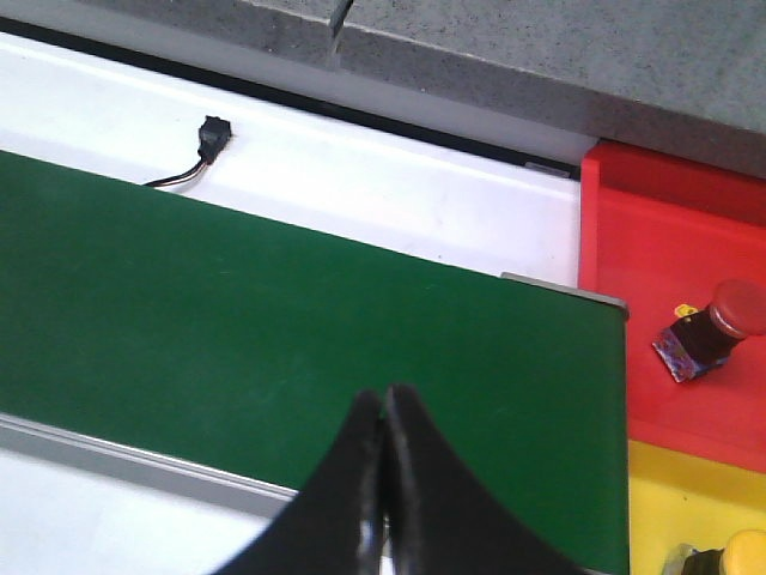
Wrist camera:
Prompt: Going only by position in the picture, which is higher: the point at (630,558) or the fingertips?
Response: the fingertips

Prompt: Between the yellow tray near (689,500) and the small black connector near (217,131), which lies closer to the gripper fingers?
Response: yellow tray

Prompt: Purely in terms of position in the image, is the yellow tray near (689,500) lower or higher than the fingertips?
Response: lower

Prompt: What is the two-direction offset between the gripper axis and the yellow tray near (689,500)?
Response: 18.3 cm to the right, 18.3 cm down

